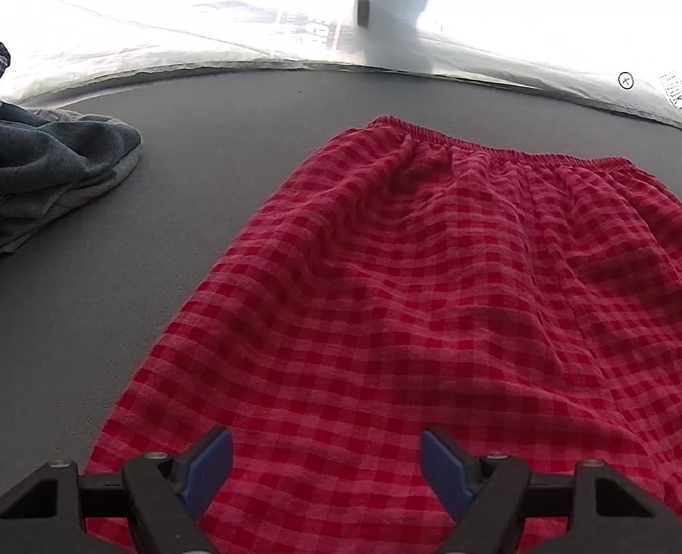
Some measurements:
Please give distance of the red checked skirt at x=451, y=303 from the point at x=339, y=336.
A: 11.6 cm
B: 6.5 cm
B
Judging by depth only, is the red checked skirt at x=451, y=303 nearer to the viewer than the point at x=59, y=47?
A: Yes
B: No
A
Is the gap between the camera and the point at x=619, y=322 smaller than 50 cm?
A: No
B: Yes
B
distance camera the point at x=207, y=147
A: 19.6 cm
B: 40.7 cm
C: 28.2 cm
B
